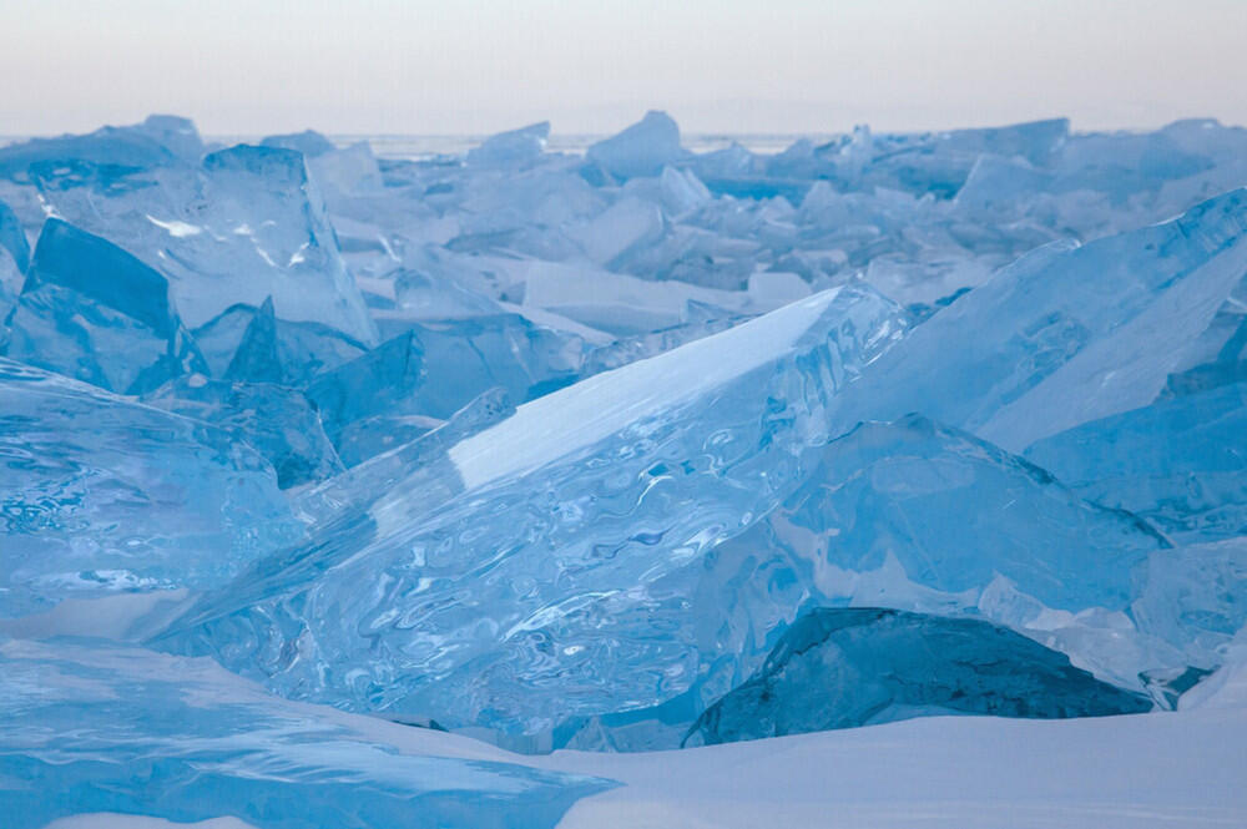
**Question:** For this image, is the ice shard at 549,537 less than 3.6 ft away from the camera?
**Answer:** No

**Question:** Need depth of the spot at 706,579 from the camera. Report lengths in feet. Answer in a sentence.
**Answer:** Along the camera's viewing axis, the spot at 706,579 is 9.7 ft out.

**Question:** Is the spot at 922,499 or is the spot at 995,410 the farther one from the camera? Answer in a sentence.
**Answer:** Checking the spot at 922,499 against the spot at 995,410, the farther from the camera turns out to be the spot at 995,410.

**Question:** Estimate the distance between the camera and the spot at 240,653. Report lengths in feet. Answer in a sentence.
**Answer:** From the lens, the spot at 240,653 is about 9.4 ft away.

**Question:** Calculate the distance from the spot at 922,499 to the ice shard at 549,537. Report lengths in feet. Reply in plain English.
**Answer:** Straight-line distance, the spot at 922,499 to the ice shard at 549,537: 2.1 ft.

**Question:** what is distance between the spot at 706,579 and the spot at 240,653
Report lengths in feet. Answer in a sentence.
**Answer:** The direct distance between the spot at 706,579 and the spot at 240,653 works out to 2.5 ft.

